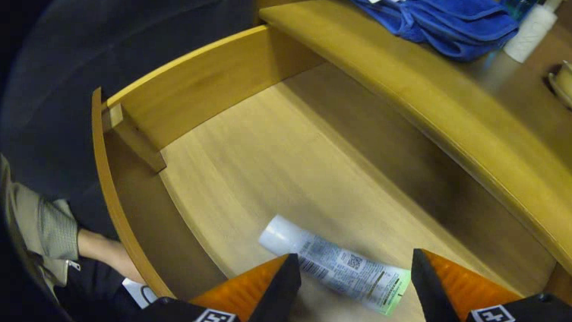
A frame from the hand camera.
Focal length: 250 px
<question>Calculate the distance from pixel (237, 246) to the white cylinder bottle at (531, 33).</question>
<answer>52.2 centimetres</answer>
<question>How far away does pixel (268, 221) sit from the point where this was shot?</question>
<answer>24.0 centimetres</answer>
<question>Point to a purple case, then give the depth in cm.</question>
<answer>I don't see a purple case.</answer>
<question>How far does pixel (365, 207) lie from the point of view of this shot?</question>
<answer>24.1 centimetres</answer>
